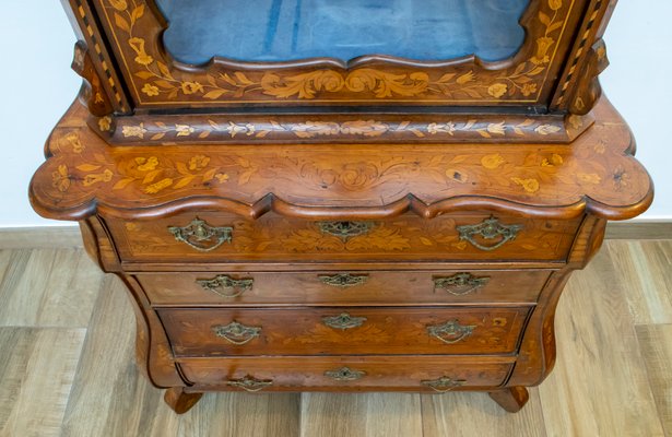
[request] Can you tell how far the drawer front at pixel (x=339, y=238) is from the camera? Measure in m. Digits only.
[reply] 1.65
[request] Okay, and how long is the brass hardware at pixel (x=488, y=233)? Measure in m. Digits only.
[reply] 0.11
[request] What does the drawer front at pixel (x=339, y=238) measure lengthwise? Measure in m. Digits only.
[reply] 0.79
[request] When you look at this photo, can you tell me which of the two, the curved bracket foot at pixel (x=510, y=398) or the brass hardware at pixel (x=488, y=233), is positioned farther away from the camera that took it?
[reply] curved bracket foot
